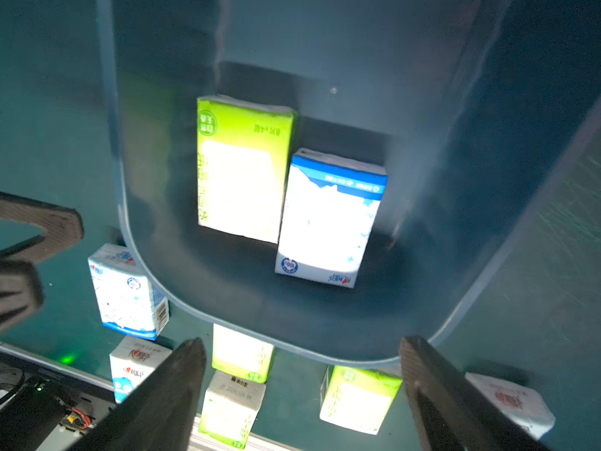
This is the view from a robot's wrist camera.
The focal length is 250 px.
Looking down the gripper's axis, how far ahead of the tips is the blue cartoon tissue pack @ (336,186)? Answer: roughly 6.8 centimetres
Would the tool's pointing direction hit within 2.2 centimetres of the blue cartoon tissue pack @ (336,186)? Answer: nope
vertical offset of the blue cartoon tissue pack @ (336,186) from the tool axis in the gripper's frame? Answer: 3.9 centimetres up
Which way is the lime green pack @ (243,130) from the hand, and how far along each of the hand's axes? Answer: 2.9 centimetres left, 6.5 centimetres up, 7.6 centimetres forward
